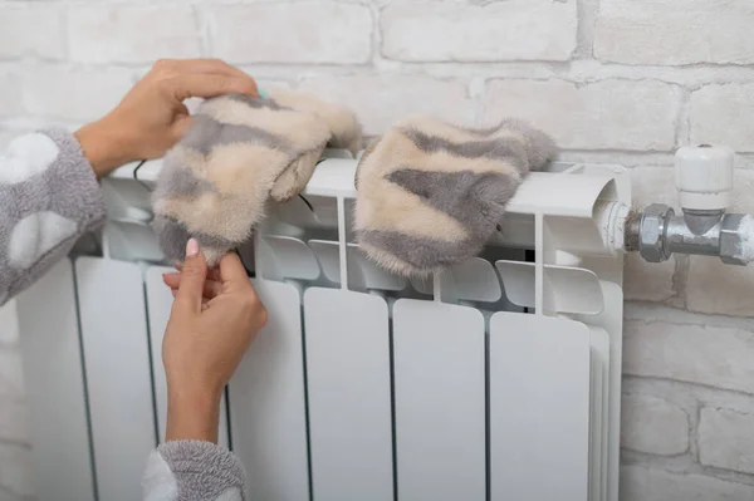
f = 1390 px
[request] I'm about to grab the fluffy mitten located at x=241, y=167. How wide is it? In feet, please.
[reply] 0.4 ft
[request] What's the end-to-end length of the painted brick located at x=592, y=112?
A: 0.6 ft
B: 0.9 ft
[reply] A
